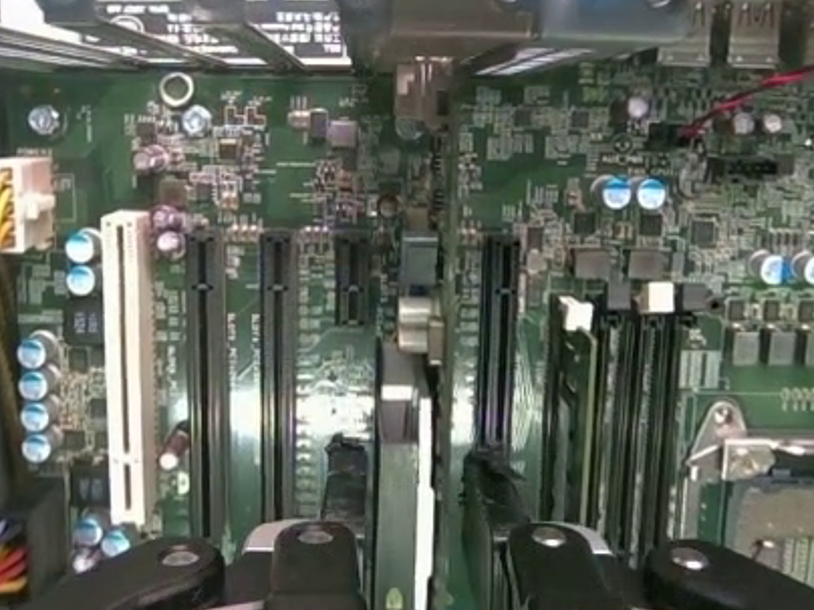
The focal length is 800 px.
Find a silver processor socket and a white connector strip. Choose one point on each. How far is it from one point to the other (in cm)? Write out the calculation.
Silver processor socket: pixel (806, 510), depth ≈ 23.2 cm
White connector strip: pixel (129, 359), depth ≈ 21.6 cm
Offset in the image plane ≈ 20.0 cm
Depth offset = 23.2 - 21.6 = 1.6 cm
Total distance = √(offset in the image plane² + depth offset²) = √(20.0² + 1.6²) = 20.1 cm
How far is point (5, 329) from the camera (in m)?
0.220
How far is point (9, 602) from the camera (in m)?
0.205
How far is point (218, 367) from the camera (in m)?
0.226
